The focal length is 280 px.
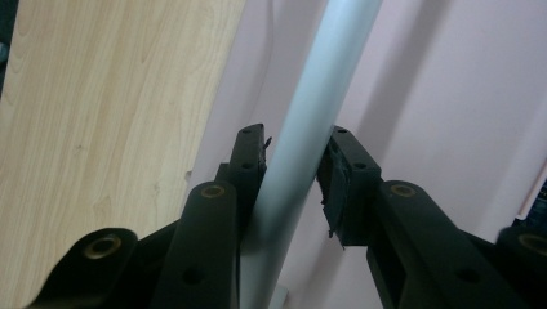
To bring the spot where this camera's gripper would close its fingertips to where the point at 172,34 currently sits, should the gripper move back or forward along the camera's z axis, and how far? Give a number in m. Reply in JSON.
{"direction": "forward", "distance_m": 0.212}

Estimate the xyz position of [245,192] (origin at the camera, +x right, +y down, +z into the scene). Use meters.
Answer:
(-0.009, 0.012, 0.086)

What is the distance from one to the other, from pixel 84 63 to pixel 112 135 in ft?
0.31

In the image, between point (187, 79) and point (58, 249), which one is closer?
point (187, 79)

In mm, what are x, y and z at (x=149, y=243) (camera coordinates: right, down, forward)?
(-29, 21, 64)

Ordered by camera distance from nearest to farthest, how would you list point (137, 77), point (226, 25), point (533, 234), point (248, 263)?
point (533, 234) < point (248, 263) < point (226, 25) < point (137, 77)

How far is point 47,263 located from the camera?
0.38 m

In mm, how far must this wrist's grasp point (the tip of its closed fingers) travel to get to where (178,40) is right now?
271

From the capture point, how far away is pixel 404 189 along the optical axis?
7.5 cm

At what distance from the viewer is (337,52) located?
0.08 metres

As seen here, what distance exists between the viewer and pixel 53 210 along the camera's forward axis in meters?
0.37

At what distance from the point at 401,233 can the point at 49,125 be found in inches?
17.19

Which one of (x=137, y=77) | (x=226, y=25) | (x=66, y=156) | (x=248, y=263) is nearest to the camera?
(x=248, y=263)

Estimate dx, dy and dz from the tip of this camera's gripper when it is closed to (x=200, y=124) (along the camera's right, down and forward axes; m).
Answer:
(-0.089, -0.031, 0.216)

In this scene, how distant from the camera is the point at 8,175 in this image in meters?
0.37

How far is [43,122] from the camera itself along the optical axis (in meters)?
0.36

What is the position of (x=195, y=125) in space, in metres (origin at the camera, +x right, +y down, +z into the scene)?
(-0.091, -0.034, 0.325)

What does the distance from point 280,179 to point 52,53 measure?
40.7 centimetres

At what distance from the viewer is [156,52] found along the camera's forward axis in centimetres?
32.5

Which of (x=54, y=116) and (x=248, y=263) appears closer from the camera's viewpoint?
(x=248, y=263)

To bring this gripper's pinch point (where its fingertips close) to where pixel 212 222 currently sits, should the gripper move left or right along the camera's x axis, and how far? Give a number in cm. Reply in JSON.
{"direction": "left", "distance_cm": 1.9}

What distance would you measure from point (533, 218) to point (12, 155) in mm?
634

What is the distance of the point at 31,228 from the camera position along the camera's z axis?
376mm

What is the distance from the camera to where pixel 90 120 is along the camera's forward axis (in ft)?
1.14

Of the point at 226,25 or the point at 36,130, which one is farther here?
the point at 36,130

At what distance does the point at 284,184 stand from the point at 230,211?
0.068ft
